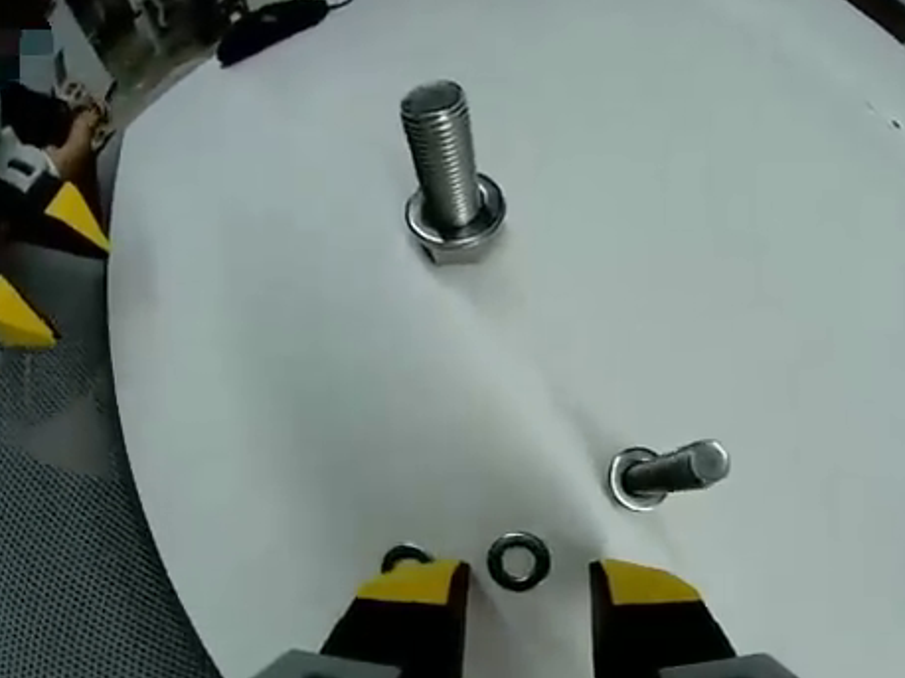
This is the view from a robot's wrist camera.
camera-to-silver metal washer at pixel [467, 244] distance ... 0.140 m.
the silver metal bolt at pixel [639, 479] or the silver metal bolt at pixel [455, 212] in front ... The silver metal bolt at pixel [639, 479].
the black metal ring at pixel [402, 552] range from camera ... 0.127 m.
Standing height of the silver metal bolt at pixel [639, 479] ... 0.060 m.
